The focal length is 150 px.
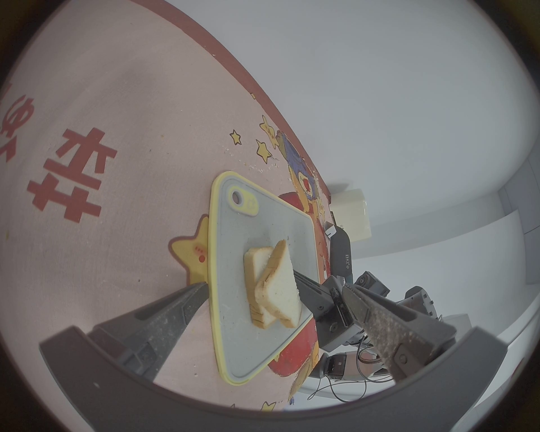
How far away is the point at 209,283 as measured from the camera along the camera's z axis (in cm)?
9.8

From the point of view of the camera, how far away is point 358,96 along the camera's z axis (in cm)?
28.0

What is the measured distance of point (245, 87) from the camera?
21.5cm

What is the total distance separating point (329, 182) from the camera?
660 mm

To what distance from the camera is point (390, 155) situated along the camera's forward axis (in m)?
0.467

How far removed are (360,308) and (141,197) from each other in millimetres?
148

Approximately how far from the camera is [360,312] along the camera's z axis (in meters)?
0.069

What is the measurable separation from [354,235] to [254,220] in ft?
2.098

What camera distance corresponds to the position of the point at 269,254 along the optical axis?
0.147 metres

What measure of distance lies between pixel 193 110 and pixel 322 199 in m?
0.487

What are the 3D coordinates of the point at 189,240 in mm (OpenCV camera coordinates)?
(-58, 18, 95)

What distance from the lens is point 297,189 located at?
0.994ft

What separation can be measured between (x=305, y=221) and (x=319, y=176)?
36.3 cm

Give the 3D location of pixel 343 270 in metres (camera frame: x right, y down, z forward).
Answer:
(0.214, 0.164, 0.394)

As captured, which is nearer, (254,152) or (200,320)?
(200,320)

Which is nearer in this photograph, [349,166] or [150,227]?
[150,227]

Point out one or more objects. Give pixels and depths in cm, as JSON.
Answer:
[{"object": "black knife", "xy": [341, 252], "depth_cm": 41.8}, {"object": "cream toaster", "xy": [351, 214], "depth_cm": 58.8}]

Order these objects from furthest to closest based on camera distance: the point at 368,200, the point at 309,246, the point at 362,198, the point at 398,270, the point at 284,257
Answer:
the point at 398,270, the point at 368,200, the point at 362,198, the point at 309,246, the point at 284,257
